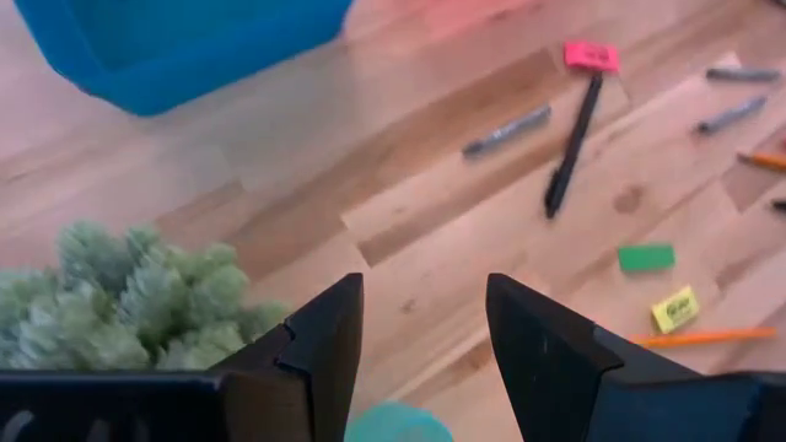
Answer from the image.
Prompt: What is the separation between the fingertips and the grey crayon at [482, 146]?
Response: approx 230mm

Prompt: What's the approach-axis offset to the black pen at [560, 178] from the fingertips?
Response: 221mm forward.

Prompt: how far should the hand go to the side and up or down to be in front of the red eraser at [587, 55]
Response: The move is 158mm to the right and 76mm up.

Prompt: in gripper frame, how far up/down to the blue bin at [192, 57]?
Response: The up/down move of the end effector in its own frame that lines it up with the blue bin at [192, 57] is 68mm up.

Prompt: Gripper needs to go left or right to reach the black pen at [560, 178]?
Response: The answer is right.

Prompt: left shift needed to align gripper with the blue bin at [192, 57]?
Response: Yep.

